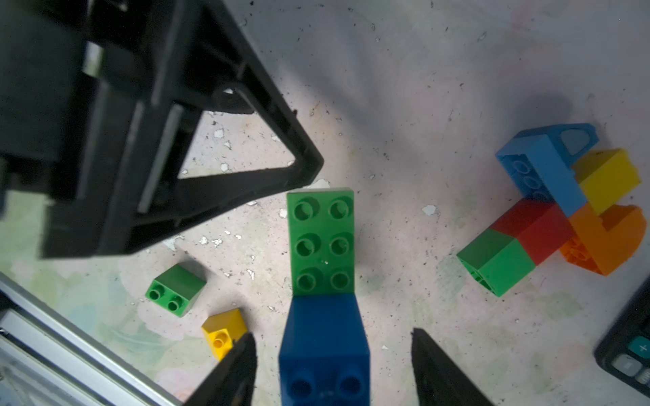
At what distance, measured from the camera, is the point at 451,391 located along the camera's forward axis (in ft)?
0.210

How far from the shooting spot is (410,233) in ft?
0.704

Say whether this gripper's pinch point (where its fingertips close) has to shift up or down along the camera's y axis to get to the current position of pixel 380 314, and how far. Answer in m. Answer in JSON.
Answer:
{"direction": "down", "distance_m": 0.046}

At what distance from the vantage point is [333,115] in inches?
7.67

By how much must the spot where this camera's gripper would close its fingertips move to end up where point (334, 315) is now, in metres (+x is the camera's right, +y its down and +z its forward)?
(0.002, -0.008, 0.003)

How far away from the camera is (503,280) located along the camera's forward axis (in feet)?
0.624

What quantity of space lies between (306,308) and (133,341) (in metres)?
0.229

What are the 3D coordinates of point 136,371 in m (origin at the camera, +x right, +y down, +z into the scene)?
(-0.192, 0.150, 0.227)

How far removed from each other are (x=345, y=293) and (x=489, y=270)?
14.5 cm

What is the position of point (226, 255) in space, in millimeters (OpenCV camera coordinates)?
(-94, 39, 211)

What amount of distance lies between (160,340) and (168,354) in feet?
0.050

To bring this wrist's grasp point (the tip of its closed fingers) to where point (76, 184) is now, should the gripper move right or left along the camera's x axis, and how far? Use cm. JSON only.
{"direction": "left", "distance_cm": 5.8}

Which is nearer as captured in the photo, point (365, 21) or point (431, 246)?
point (365, 21)

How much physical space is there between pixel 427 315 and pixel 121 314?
0.296 metres

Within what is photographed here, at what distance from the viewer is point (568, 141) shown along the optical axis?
0.174 meters

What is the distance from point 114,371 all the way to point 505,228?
15.45 inches

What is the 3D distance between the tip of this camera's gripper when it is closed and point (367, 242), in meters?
0.126

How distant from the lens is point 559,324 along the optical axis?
0.236 meters

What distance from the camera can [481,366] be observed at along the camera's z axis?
0.241 m

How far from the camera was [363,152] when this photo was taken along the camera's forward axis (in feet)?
0.659

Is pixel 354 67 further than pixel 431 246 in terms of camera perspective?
No

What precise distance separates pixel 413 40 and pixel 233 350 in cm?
23.0

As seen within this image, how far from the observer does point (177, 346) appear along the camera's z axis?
0.224m

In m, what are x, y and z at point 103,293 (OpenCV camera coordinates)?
(-0.210, 0.072, 0.213)
